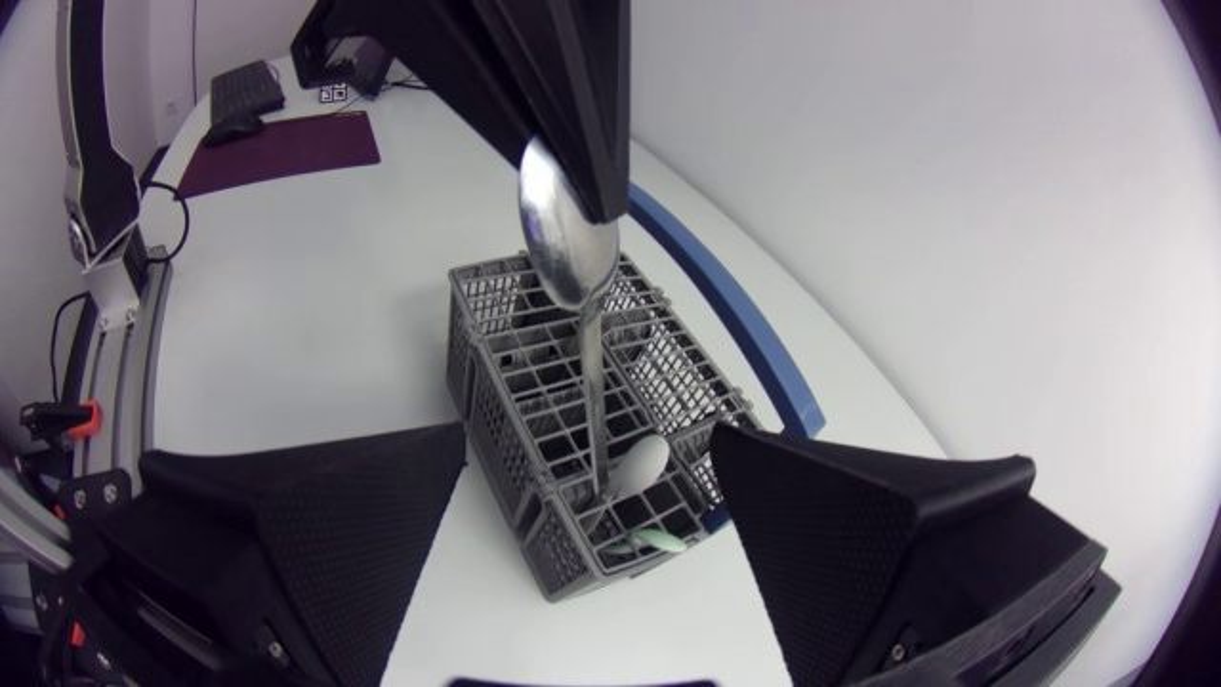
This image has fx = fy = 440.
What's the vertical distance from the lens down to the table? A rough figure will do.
0.31 m
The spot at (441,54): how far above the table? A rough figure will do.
0.29 m
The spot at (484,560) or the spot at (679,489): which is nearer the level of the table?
the spot at (484,560)
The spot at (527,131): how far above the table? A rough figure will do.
0.28 m
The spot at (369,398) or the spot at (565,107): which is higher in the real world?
the spot at (565,107)
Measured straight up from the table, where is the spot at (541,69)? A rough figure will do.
0.29 m
